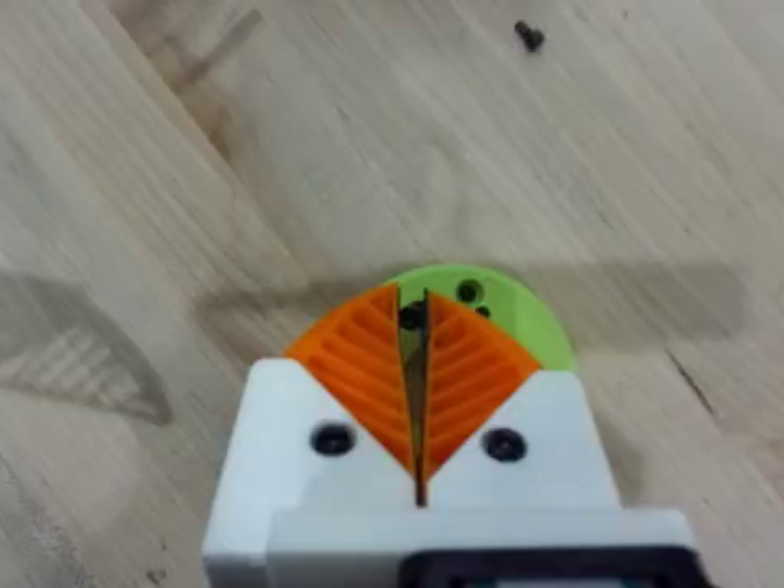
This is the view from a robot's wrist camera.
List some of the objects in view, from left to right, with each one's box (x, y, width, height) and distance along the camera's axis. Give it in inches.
- small black screw: [310, 423, 44, 34]; 4.7 in
- green round plastic part: [387, 265, 188, 106]; 7.3 in
- small black screw: [482, 428, 46, 34]; 4.5 in
- small black screw: [514, 21, 32, 33]; 9.2 in

